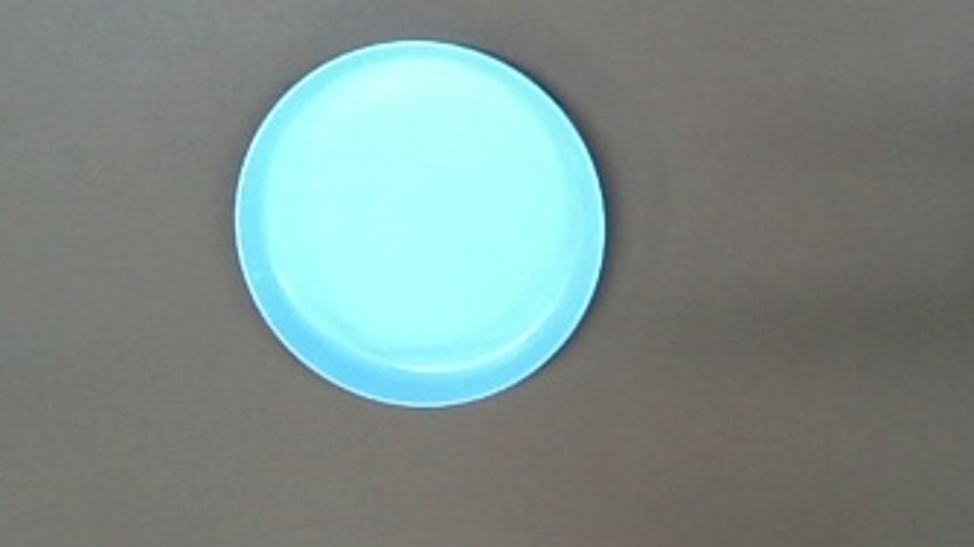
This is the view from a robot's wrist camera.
Prompt: How far is the light blue plate at (420, 202) from me, looking through this camera in m? Number only.
Response: 0.576

Prompt: Would a 0.096 metres slot accommodate the light blue plate at (420, 202) widthwise?
Response: No.

